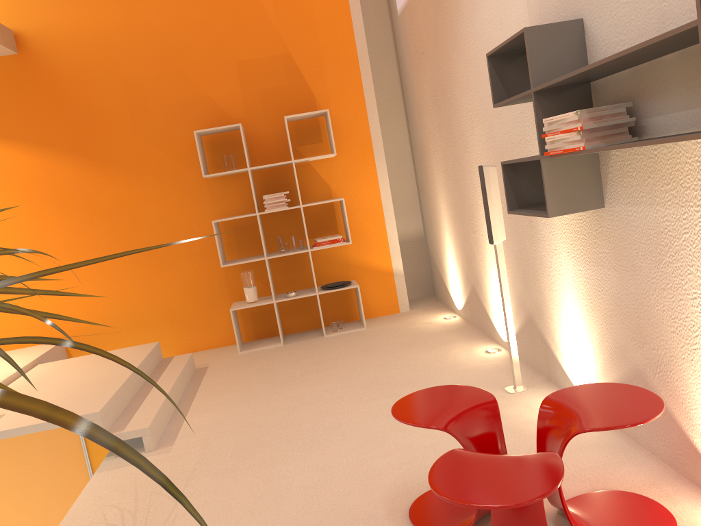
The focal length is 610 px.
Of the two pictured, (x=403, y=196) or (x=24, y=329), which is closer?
(x=24, y=329)

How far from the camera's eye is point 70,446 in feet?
18.1

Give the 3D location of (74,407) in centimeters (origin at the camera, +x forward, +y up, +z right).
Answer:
(367, -87, -167)

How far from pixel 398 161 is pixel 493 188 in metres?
3.04

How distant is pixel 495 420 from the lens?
2268 millimetres

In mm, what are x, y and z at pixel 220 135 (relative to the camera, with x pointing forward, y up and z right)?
(5625, 1177, -1202)

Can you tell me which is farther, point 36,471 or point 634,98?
point 36,471

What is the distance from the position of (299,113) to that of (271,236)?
46.6 inches

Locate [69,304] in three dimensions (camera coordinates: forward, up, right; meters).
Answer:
(5.66, -0.39, -2.62)

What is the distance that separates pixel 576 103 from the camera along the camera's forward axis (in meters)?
2.54

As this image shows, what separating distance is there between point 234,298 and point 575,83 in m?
4.05

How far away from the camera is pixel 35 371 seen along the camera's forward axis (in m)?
4.82

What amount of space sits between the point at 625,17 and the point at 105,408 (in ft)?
10.9

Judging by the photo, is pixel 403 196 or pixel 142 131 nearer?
pixel 142 131

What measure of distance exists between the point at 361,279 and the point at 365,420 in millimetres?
2544

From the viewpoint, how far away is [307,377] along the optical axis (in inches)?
176

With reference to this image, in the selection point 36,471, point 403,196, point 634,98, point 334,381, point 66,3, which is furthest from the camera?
point 403,196

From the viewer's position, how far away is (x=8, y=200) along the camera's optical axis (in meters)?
5.49

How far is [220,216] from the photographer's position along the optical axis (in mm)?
5707

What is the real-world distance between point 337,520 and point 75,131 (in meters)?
4.46

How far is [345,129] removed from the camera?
18.8 feet

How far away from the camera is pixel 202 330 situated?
5.82 metres

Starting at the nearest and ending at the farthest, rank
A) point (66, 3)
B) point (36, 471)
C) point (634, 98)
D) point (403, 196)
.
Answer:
point (634, 98) → point (36, 471) → point (66, 3) → point (403, 196)
